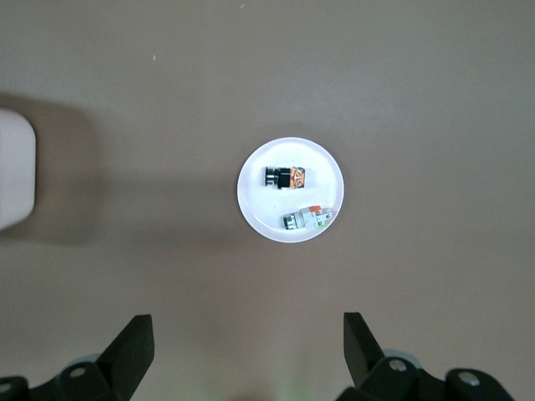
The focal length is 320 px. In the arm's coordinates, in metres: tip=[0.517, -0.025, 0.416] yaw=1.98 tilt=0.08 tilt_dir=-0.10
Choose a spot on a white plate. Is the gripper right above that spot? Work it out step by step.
White plate: pixel (264, 205)
Spot straight below the gripper: (269, 192)
Error right in the picture: about -0.009 m
Error up in the picture: about -0.023 m
Picture right, in the arm's axes = (cos(yaw), sin(yaw)) = (cos(1.98), sin(1.98)) = (-0.398, 0.917)
Picture up, in the arm's axes = (-sin(yaw), cos(yaw)) = (-0.917, -0.398)
Move = error right * picture right + error up * picture up = -0.009 * (-0.398, 0.917) + (-0.023) * (-0.917, -0.398) = (0.025, 0.001) m
New position = tip + move = (0.517, -0.025) + (0.025, 0.001) = (0.542, -0.024) m
Length of the move = sqrt(0.025^2 + 0.001^2) = 0.025 m
Lined up (within 0.02 m)? 0.025 >= 0.02, so no
